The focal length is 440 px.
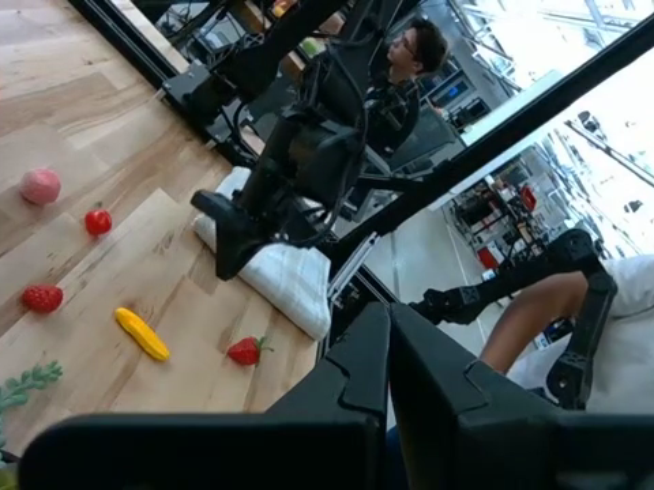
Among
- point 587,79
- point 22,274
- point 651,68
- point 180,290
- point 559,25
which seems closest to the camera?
point 22,274

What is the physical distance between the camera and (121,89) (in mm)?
668

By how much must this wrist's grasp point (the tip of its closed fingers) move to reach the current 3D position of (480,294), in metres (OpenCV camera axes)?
(0.281, 0.076, 0.729)

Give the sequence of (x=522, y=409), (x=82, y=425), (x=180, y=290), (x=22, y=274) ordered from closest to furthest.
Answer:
(x=82, y=425) → (x=522, y=409) → (x=22, y=274) → (x=180, y=290)

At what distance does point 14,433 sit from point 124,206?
0.908 feet

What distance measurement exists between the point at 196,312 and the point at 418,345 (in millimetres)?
475

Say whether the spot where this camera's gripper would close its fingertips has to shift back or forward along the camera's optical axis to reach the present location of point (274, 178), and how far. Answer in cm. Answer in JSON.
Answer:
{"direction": "forward", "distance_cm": 34.1}

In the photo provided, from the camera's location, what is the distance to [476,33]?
464.8 cm

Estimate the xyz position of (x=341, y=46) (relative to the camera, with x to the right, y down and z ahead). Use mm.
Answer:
(16, -208, 463)

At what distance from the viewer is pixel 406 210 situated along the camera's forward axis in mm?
809

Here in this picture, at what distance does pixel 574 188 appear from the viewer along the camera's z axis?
4.43m

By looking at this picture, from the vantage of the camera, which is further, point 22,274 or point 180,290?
point 180,290

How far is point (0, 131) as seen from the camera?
1.502 feet

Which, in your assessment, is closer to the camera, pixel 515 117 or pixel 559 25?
pixel 515 117

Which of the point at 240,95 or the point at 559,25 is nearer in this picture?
the point at 240,95

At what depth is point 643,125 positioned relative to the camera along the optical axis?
13.290 ft

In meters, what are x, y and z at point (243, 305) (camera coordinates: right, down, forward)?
(-0.110, 0.080, 0.592)

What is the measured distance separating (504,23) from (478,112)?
1019 mm

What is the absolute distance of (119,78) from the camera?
0.68 meters

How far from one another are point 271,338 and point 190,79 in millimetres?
487

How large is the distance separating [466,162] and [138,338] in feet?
1.91

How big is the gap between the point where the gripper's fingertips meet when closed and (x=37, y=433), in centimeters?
33.5

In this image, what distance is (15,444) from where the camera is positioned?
31.5 cm

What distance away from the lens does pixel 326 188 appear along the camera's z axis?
1.434ft

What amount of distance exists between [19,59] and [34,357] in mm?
379

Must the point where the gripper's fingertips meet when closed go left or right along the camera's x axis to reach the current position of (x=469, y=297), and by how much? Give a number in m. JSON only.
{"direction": "right", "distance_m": 0.264}

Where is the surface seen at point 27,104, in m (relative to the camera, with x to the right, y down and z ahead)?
(-0.330, -0.156, 0.506)
